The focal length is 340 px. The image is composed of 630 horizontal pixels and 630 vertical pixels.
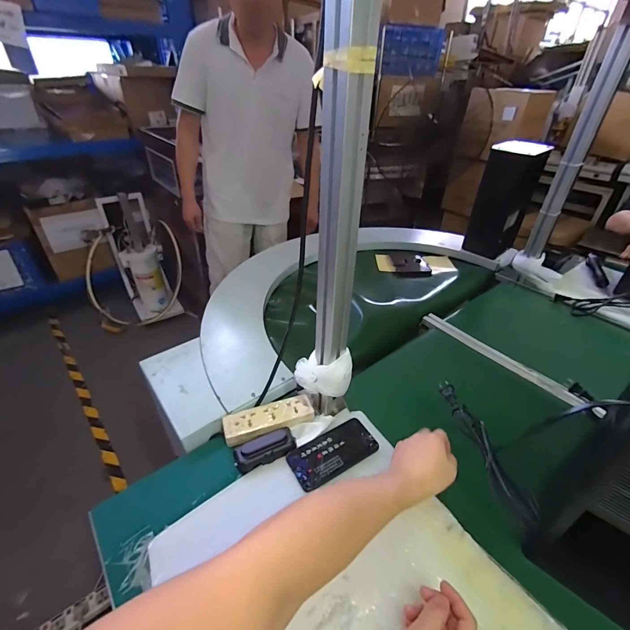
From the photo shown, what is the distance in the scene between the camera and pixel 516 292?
1.183 m

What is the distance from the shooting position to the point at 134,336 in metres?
1.999

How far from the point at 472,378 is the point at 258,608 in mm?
619

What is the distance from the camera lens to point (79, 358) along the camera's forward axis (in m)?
1.960

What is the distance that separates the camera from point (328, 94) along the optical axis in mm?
375

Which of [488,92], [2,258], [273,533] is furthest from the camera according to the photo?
[488,92]

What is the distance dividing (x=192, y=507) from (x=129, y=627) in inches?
14.81

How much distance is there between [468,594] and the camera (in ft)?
1.457

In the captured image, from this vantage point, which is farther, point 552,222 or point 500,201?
point 500,201

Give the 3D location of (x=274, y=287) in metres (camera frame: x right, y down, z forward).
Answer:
(-0.128, -0.085, 1.068)

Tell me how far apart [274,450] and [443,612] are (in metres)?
0.319

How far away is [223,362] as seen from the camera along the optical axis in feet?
2.494

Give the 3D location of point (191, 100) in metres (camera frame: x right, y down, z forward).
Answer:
(-0.449, -0.780, 1.232)

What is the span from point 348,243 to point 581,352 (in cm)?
89.8

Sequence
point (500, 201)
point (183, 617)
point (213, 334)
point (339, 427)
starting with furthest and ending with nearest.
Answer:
point (500, 201)
point (213, 334)
point (339, 427)
point (183, 617)

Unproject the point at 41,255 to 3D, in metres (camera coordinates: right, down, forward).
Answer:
(-1.568, -0.340, 1.942)

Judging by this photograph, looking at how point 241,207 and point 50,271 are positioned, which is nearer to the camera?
point 241,207

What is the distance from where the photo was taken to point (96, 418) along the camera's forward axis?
1608 millimetres

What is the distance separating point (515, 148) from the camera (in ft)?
3.610

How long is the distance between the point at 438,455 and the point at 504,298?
0.906m

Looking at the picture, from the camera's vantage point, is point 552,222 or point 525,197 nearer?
point 552,222

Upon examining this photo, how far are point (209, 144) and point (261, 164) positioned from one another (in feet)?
0.695

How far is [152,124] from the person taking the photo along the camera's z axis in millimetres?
1972
